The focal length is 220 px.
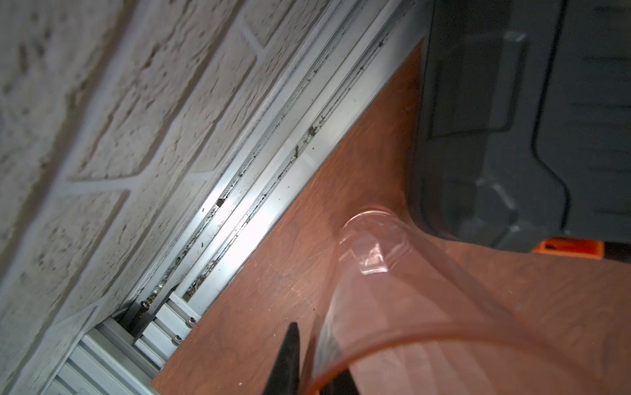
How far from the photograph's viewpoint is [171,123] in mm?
137

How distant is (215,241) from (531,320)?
29.9 cm

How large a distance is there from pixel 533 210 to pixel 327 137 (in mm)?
144

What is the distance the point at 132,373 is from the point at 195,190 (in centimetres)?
20.7

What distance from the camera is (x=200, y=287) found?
24.3 centimetres

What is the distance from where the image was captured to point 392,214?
0.612 ft

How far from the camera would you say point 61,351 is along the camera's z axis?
0.22 m

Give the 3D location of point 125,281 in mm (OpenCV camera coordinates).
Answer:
(-196, 74, 234)

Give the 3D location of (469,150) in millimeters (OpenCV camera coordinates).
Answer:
(75, -24, 104)

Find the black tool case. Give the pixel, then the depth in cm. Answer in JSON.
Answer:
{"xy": [512, 102], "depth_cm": 9.7}

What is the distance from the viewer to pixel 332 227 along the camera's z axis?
0.639 ft

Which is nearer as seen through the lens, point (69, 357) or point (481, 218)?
point (481, 218)

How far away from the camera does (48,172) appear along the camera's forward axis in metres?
0.10

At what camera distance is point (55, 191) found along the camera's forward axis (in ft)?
0.34

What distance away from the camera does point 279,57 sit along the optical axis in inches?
7.55

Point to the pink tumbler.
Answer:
(426, 308)

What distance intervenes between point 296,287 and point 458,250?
0.469ft

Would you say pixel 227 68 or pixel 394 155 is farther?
pixel 394 155

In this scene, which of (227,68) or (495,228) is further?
(227,68)
